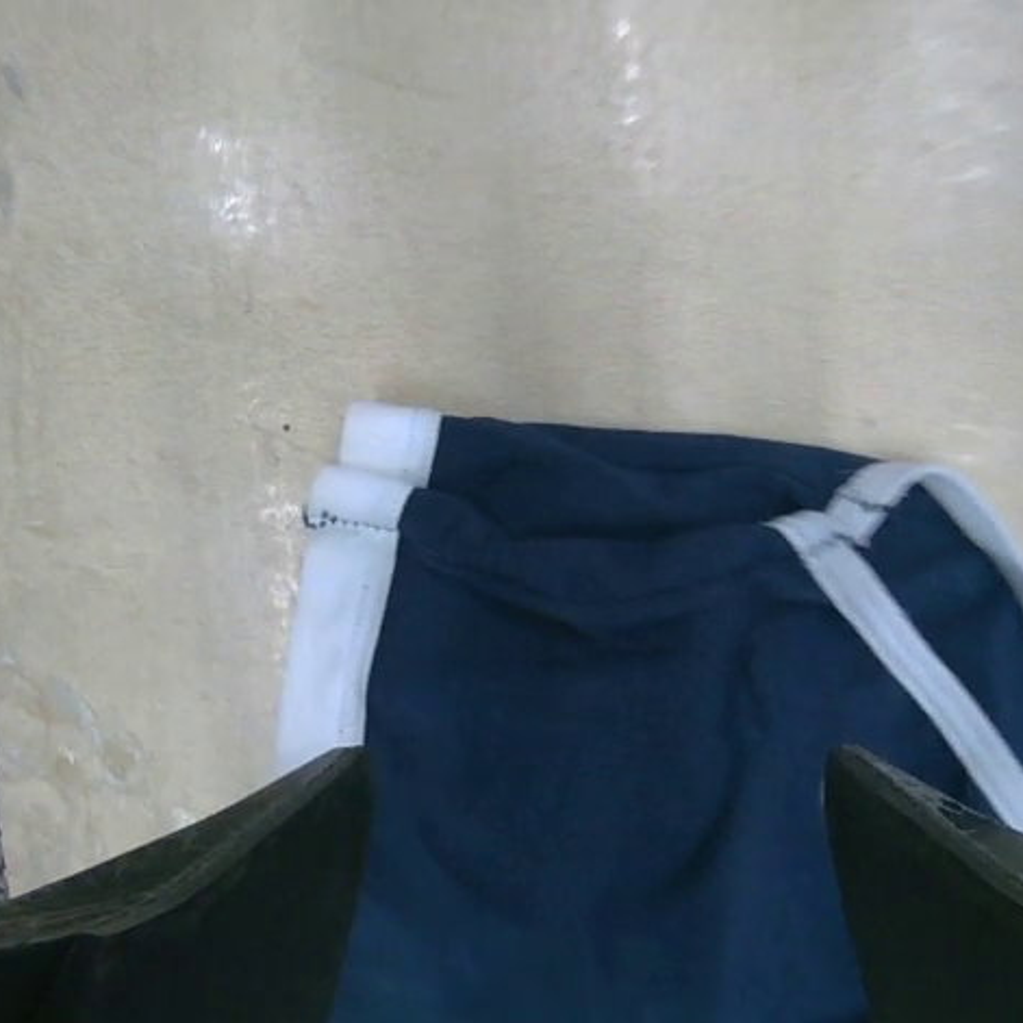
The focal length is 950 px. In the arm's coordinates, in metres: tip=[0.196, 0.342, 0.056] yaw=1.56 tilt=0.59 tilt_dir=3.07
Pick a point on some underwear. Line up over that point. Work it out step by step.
Underwear: pixel (624, 613)
Where the gripper would land: (588, 684)
Error right in the image ≈ 0.007 m
Error up in the image ≈ 0.014 m
Image right, in the arm's axes = (cos(yaw), sin(yaw)) = (cos(1.56), sin(1.56)) = (0.011, 1.000)
Image up, in the arm's axes = (-sin(yaw), cos(yaw)) = (-1.000, 0.011)
Move = error right · image right + error up · image up = 0.007 · (0.011, 1.000) + 0.014 · (-1.000, 0.011) = (-0.014, 0.007) m
Goal = tip + move = (0.196, 0.342) + (-0.014, 0.007) = (0.182, 0.349) m
Distance to move = √((-0.014)² + 0.007²) = 0.016 m
Lined up to begin with (within 0.02 m)? 0.016 < 0.02, so yes
